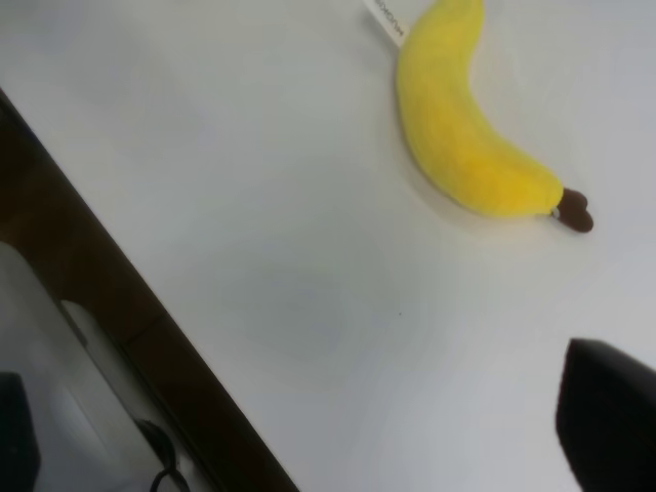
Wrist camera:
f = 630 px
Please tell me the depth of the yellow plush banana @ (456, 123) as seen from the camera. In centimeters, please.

approx. 33.9 centimetres

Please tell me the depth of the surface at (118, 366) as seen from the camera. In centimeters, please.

approx. 69.9 centimetres

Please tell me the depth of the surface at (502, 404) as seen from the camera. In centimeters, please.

approx. 32.8 centimetres

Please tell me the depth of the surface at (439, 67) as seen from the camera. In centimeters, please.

approx. 35.7 centimetres

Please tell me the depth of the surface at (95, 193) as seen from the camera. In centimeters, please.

approx. 38.7 centimetres

